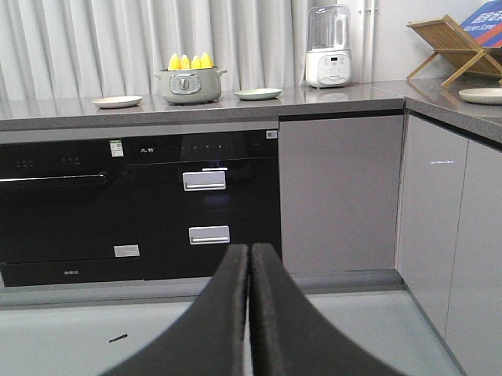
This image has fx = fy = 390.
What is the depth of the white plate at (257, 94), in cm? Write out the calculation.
Real size ≈ 17.8 cm
Edge pixels: (237, 96), (281, 92)
Apparent size = √((281 - 237)² + (96 - 92)²) = 44 px
Depth = focal length · real size / apparent size = 390 · 17.8 / 44 = 157.8 cm
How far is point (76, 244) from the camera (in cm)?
161.6
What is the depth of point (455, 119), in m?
1.072
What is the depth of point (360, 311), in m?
1.544
